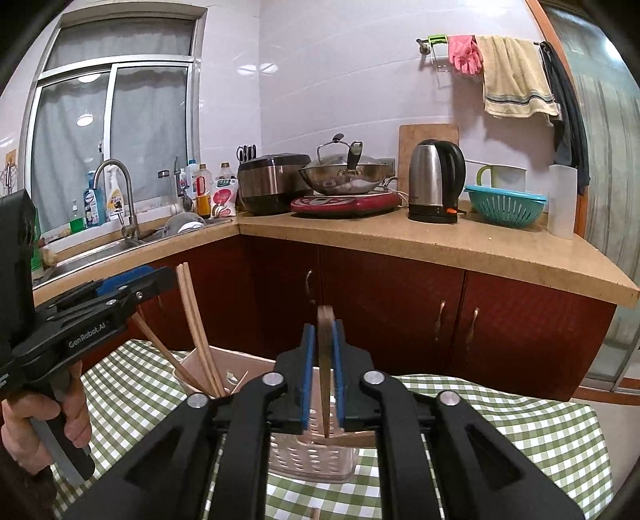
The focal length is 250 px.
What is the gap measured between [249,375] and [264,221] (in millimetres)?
637

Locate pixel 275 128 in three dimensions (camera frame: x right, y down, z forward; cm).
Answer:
(-28.3, -86.6, 130.5)

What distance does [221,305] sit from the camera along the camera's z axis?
81.0 centimetres

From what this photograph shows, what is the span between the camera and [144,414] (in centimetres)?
27.4

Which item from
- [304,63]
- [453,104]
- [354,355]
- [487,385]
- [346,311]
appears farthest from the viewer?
[304,63]

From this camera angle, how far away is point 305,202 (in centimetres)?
77.0

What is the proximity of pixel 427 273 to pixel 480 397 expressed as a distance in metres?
0.260

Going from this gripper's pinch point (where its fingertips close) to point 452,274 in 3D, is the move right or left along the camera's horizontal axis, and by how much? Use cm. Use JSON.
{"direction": "right", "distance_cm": 24.7}

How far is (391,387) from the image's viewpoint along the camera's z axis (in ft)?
0.232

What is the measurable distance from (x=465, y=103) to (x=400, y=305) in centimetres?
83.3

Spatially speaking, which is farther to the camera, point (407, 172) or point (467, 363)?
point (407, 172)

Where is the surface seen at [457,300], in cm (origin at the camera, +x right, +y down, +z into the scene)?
(26.6, 6.0, 43.0)

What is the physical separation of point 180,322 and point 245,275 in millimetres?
297

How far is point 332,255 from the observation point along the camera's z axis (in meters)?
0.597

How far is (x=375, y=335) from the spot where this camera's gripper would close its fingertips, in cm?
49.1

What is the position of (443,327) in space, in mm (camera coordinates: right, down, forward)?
(255, 122, 465)

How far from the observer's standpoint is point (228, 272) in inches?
32.23

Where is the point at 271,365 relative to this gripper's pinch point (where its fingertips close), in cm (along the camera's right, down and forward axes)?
(-5.0, 5.7, 9.6)

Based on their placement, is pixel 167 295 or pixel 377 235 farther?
pixel 167 295

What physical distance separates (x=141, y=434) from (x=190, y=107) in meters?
1.583

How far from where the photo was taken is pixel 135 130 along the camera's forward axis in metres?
0.931

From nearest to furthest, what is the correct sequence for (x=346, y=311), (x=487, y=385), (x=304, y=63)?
(x=487, y=385), (x=346, y=311), (x=304, y=63)

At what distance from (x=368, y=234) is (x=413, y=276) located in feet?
0.420

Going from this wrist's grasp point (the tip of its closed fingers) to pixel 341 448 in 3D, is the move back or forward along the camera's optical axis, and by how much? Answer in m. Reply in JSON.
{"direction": "forward", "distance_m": 0.039}

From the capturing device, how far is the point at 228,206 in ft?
3.342

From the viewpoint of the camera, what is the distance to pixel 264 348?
0.989 metres

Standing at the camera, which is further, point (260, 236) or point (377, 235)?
point (260, 236)
